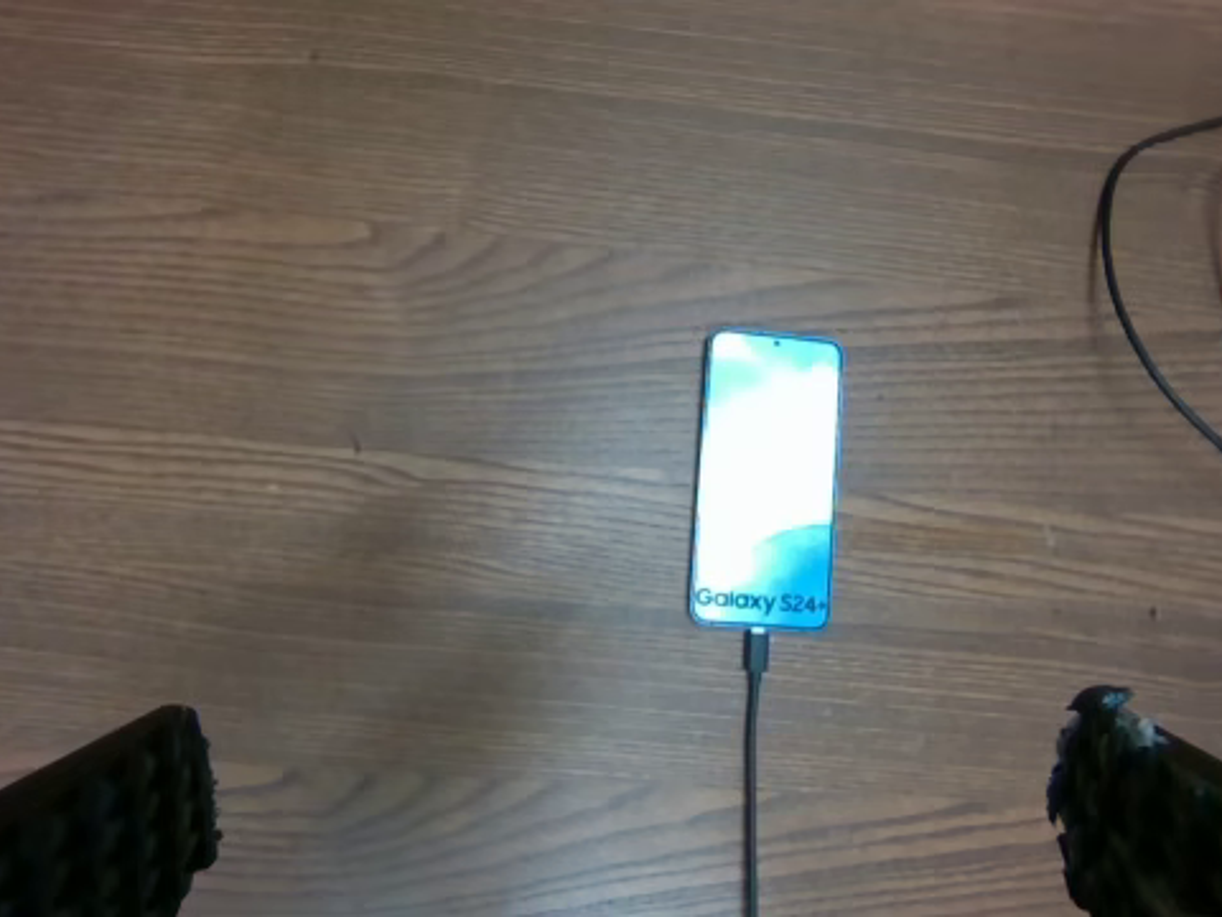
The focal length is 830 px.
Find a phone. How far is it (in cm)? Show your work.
Position in the image: (770, 424)
Edges: (758, 625), (775, 335)
Span in pixels = √((775 - 758)² + (625 - 335)²) = 290 px
True span ≈ 15.6 cm
Distance from the camera = focal length × true span / span in pixels = 830 × 15.6 / 290 = 44.6 cm
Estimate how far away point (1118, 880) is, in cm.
8.3
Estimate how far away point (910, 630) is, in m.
0.452
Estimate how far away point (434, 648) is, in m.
0.426
